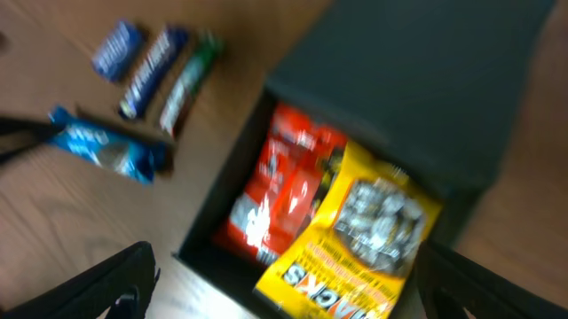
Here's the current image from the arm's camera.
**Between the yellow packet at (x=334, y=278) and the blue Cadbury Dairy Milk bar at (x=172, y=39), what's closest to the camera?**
the yellow packet

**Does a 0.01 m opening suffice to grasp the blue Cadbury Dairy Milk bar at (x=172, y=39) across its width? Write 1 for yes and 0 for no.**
0

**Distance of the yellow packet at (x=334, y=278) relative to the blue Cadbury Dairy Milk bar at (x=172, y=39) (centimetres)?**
roughly 33.1 cm

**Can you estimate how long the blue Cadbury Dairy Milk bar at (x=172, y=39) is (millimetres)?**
roughly 132 mm

